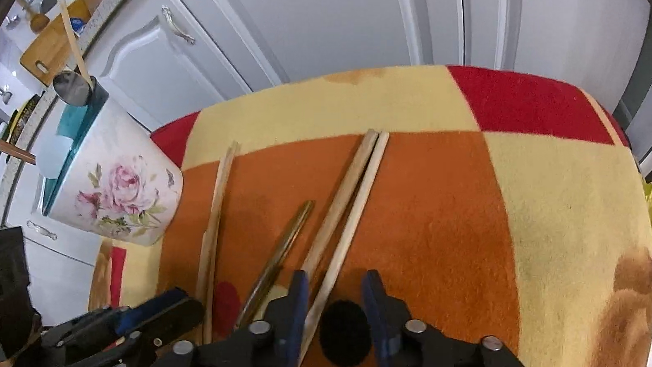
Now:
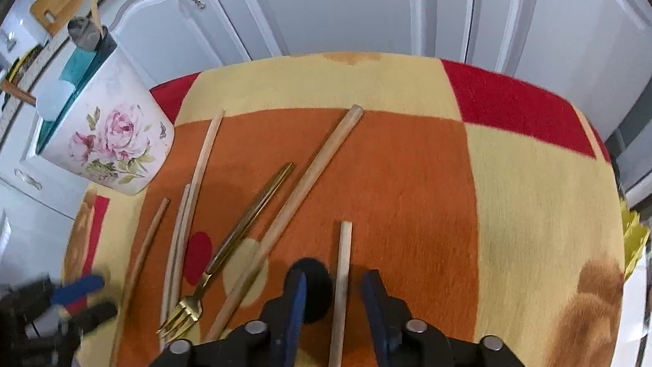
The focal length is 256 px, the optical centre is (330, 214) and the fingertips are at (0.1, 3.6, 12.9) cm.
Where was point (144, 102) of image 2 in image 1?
[146, 151]
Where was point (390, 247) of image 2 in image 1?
[427, 279]
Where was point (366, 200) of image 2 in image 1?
[396, 232]
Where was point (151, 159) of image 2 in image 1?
[162, 209]
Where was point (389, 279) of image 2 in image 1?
[429, 315]
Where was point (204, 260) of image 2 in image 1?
[234, 312]
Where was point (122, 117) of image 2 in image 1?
[126, 170]
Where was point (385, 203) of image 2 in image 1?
[416, 232]
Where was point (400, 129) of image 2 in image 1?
[419, 149]
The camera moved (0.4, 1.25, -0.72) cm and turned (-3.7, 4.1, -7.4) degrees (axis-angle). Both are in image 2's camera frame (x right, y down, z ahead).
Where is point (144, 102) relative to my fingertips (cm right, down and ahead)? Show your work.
Same point in image 1: (146, 151)
Lens distortion: too large to triangulate
Depth by eye ≈ 16.0 cm
Right of the camera ≈ -15.8 cm
Down from the camera ≈ -9.5 cm
From the fingertips = (right, down, depth) - fingertips = (-15.8, -9.5, 16.0) - (0.1, 3.6, 12.9) = (-15.9, -13.1, 3.1) cm
Between the fingers? no
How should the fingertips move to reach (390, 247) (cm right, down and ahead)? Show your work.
Same point in image 1: (427, 279)
Lens distortion: too large to triangulate
Depth by eye ≈ 12.9 cm
Right of the camera = (x - centre x) · depth / focal length = (390 - 330) · 12.9 / 256 = 3.0 cm
Down from the camera = (y - centre y) · depth / focal length = (247 - 214) · 12.9 / 256 = 1.7 cm
From the fingertips = (right, down, depth) - fingertips = (3.0, 1.7, 12.9) - (0.1, 3.6, 12.9) = (2.9, -1.9, 0.0) cm
Between the fingers? no
